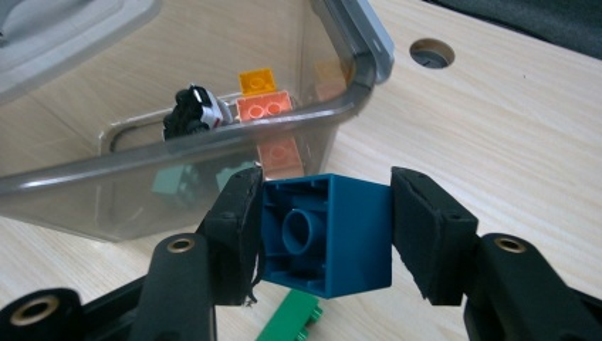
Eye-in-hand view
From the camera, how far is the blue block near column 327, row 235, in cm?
8.4 cm

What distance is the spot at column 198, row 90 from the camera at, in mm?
247 mm

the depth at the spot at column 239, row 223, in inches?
2.8 in

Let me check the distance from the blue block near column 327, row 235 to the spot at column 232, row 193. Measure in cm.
2.8 cm

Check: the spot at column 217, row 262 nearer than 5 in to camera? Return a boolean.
true

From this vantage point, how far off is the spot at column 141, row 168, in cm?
13.4 cm

